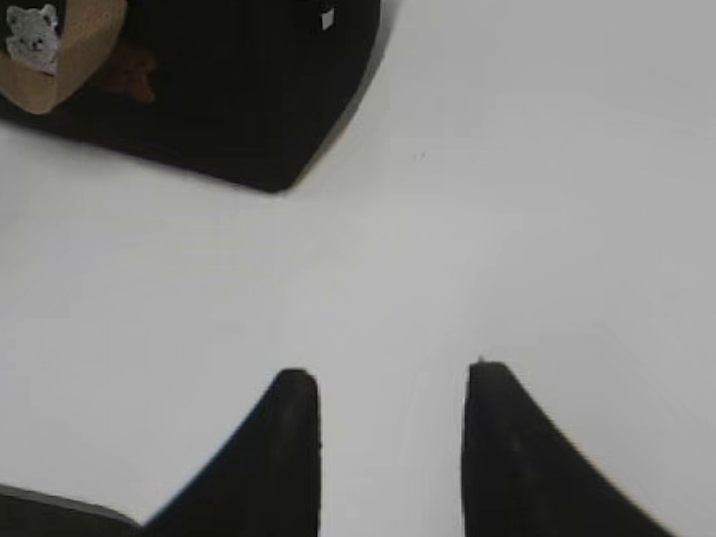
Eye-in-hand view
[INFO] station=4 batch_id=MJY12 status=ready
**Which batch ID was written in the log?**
The batch ID in the log is MJY12.

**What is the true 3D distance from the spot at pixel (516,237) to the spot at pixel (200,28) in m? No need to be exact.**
0.18

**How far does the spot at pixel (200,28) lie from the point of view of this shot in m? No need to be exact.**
0.36

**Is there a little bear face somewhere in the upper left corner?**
Yes, there is.

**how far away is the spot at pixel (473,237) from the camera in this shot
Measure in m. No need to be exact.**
0.40

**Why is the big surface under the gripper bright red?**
It isn't red; the surface is white.

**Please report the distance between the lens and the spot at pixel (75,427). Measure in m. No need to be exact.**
0.37

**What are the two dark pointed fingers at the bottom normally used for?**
They are gripper fingers, used for grasping and holding objects.

